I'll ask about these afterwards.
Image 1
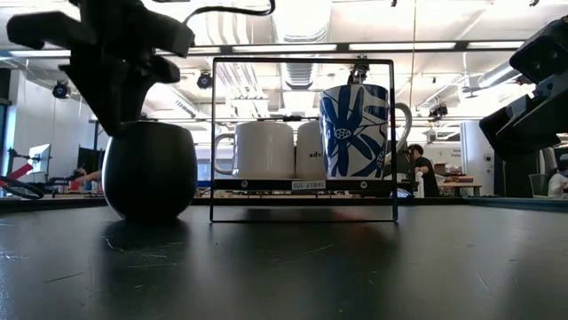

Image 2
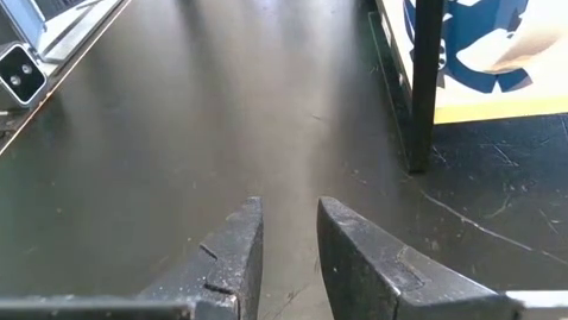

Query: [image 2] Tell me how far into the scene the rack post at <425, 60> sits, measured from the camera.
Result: 17.3 centimetres
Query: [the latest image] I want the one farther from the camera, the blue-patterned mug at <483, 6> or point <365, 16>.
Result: point <365, 16>
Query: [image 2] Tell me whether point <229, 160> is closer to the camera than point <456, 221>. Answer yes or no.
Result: no
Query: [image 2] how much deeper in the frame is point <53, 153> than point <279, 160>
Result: 4.4 centimetres
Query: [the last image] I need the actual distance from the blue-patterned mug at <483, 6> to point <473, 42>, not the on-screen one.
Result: 1.6 centimetres
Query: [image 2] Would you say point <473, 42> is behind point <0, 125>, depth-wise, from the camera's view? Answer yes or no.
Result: no
